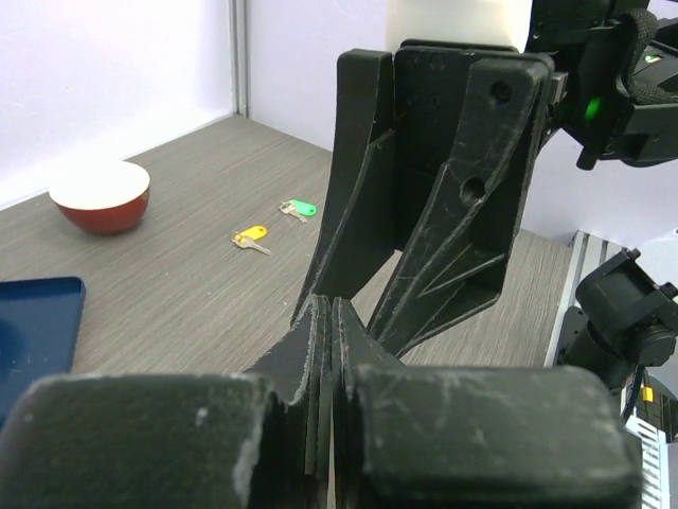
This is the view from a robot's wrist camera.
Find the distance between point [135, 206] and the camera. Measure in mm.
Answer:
523
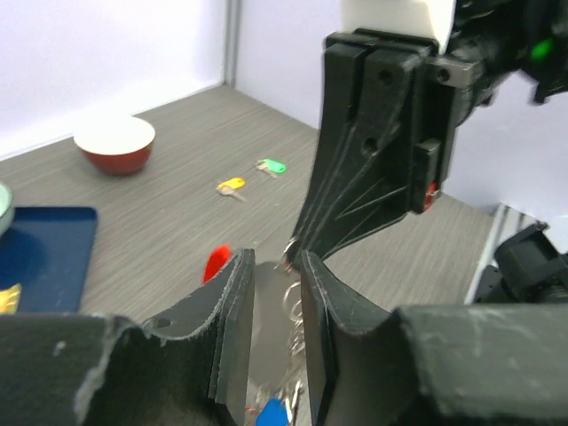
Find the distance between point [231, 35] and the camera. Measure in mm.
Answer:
854
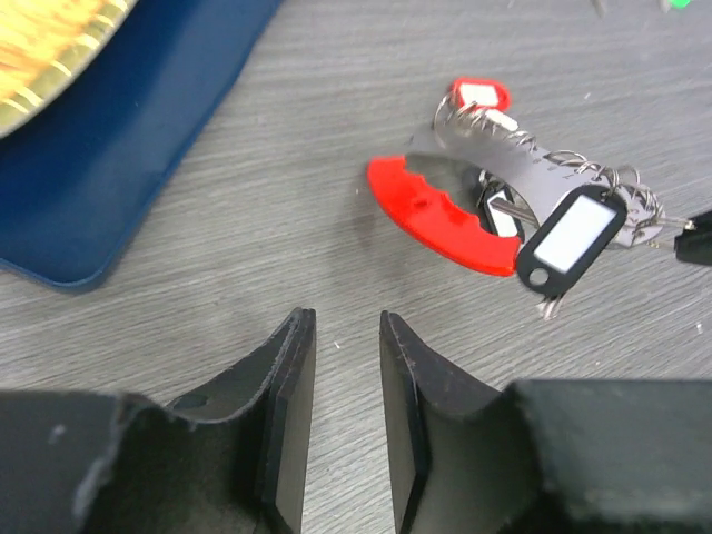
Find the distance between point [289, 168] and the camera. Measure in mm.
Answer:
230
